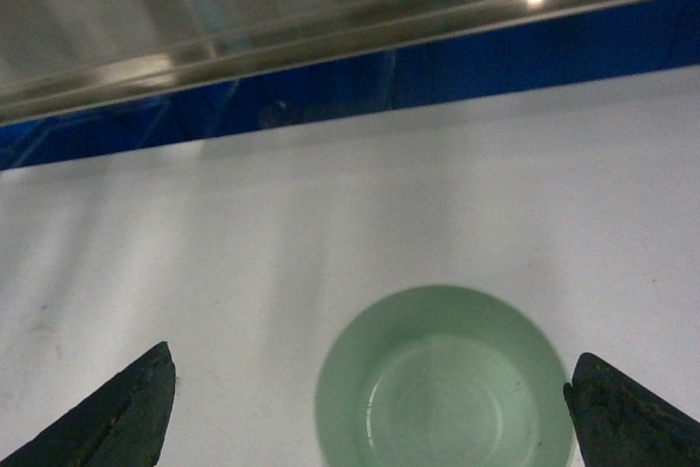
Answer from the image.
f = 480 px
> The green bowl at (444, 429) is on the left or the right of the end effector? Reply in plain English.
Right, judging by the image.
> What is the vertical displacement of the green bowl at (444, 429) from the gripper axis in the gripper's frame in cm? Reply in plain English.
13.3 cm down relative to the gripper axis.
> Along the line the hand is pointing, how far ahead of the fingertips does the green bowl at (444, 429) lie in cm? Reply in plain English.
About 9.3 cm.
